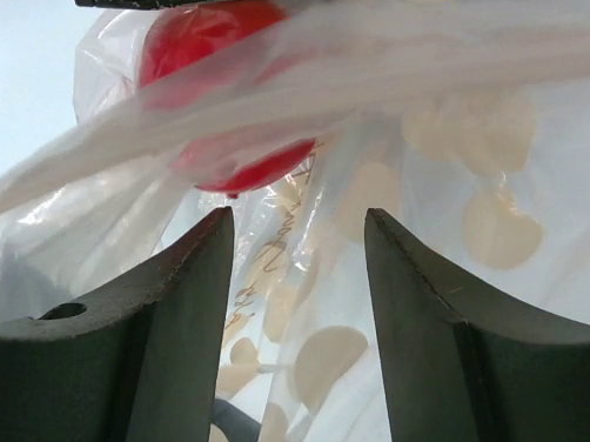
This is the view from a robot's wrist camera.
**Estimate the camera's range to the spot at pixel x=47, y=82. Measure in centimetres.**
27.8 cm

**distance the spot at pixel x=570, y=64 and the spot at pixel x=38, y=51
Measure in centimetres.**
29.6 cm

**Which is the more faraway one, the spot at pixel x=531, y=40 or the spot at pixel x=82, y=307?**
the spot at pixel x=531, y=40

**Depth-wise, the spot at pixel x=114, y=375 or the spot at pixel x=38, y=51: which comes first?**
the spot at pixel x=114, y=375

